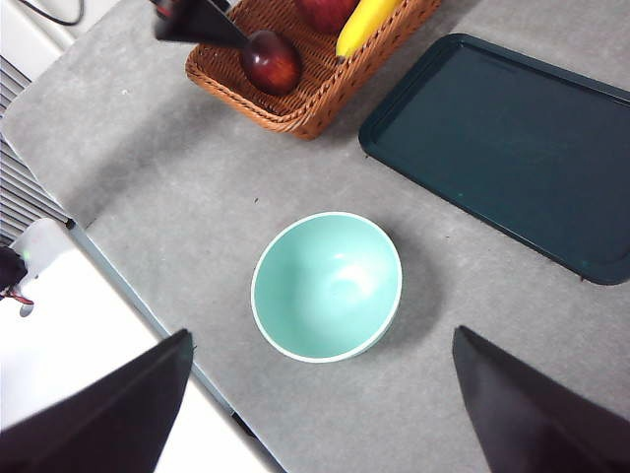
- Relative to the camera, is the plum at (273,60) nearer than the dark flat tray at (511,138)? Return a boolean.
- false
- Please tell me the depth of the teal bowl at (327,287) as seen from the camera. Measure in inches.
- In camera coordinates, the teal bowl at (327,287) has a depth of 15.6 in.
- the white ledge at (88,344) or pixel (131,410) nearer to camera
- Between the white ledge at (88,344) and pixel (131,410), the lens is nearest to pixel (131,410).
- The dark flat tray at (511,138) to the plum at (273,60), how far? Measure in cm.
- Between the dark flat tray at (511,138) and the plum at (273,60), the distance is 24.9 cm.
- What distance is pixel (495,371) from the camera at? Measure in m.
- In this image, the depth of pixel (495,371) is roughly 0.096 m.
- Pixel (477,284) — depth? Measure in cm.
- The z-distance from the camera to pixel (477,284) is 35.6 cm.
